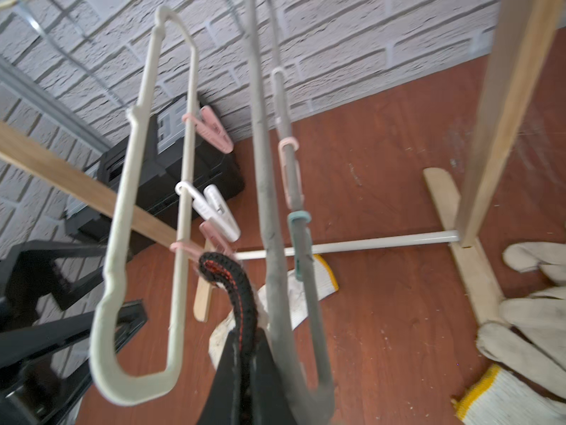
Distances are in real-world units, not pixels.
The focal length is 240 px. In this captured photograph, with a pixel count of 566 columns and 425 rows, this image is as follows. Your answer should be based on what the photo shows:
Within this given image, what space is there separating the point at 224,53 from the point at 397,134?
0.379 metres

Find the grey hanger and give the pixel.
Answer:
(267, 220)

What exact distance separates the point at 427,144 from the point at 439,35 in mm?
195

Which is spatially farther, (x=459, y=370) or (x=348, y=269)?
(x=348, y=269)

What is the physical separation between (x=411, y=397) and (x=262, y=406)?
1.120 ft

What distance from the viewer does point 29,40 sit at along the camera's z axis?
0.435 meters

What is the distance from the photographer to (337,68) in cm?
50.8

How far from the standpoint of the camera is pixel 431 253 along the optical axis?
14.94 inches

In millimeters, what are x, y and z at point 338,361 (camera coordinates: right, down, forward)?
(75, 197, 355)

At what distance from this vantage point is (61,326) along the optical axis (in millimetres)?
134

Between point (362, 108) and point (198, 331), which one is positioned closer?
point (198, 331)

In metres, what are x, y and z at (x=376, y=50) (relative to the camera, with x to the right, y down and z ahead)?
(0.176, -0.294, 0.489)

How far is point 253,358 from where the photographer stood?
78mm

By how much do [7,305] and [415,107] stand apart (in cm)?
63.6

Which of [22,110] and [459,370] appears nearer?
[459,370]

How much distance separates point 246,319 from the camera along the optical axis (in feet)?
0.275

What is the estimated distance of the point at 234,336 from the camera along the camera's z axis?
8.0 centimetres

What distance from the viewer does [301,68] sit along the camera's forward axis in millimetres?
499
